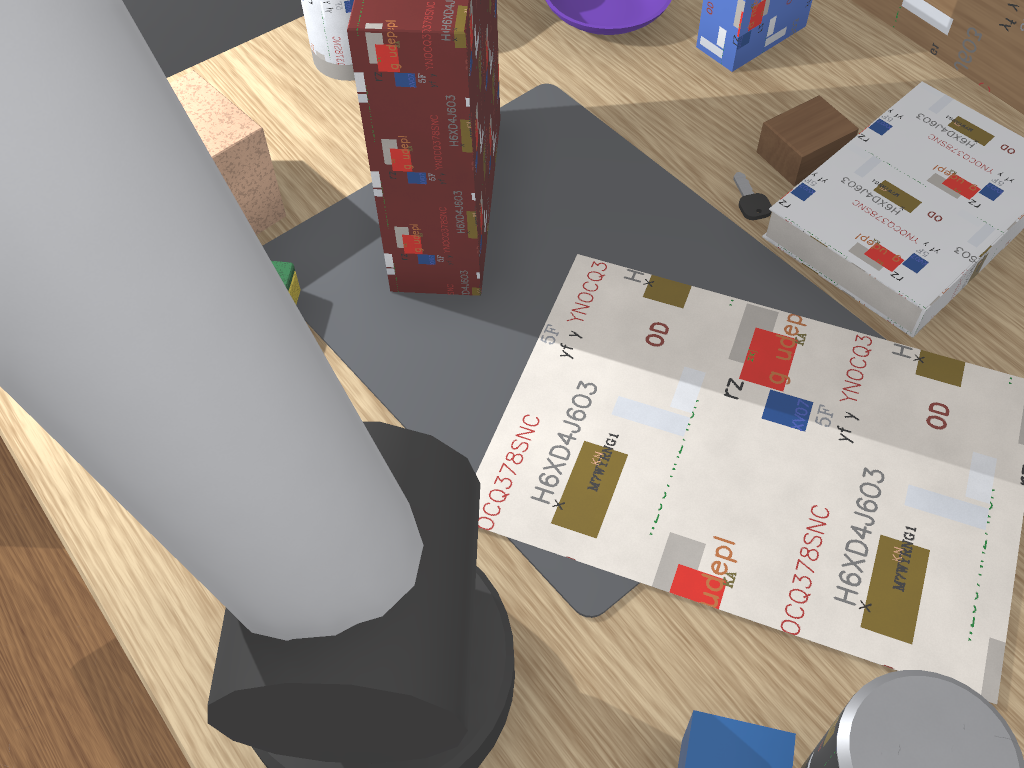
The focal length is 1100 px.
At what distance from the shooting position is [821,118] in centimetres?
76.0

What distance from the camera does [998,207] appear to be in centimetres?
71.4

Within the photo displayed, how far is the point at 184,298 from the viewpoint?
0.913 ft

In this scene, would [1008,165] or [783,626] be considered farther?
[1008,165]

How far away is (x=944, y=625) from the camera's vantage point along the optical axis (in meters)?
0.579

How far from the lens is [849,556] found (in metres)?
0.603

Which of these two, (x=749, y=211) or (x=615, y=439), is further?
(x=749, y=211)

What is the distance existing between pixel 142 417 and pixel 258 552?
0.083 meters

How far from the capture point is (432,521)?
46.2 centimetres

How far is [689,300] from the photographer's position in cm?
70.5

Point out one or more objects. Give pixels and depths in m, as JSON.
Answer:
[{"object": "book", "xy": [908, 207], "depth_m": 0.715}]

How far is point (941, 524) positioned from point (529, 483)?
9.10 inches

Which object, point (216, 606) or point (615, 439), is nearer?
point (216, 606)

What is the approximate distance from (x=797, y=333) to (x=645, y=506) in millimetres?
159

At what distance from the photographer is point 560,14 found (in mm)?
839

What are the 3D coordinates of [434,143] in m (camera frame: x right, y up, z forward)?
(-0.042, 0.132, 0.602)

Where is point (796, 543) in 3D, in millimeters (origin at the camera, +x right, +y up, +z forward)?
(157, -88, 607)

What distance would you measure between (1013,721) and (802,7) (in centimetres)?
54.0
